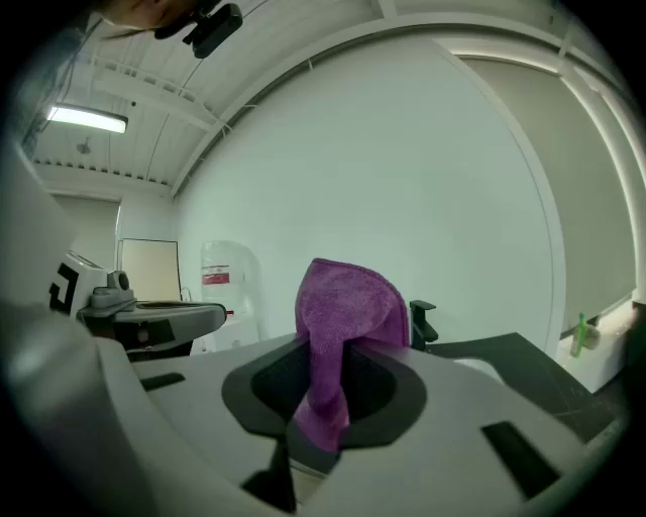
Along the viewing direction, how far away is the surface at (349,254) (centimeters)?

About 62.8 centimetres

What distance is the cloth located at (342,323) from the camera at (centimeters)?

About 8.9 centimetres

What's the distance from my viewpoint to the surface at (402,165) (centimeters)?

About 53.1 centimetres

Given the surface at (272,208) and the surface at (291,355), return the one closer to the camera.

The surface at (291,355)

